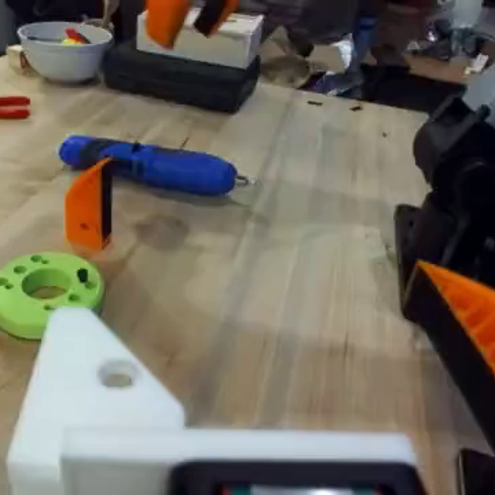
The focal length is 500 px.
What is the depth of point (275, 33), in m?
1.49
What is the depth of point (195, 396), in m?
0.35
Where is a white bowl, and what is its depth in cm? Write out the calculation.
Pixel: (63, 62)
Endpoints: (25, 52), (103, 52)
Size in pixels = 103 - 25 = 78 px
Physical size ≈ 12.4 cm
Depth = focal length × physical size / size in pixels = 500 × 12.4 / 78 = 79.5 cm
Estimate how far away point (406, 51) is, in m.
1.68
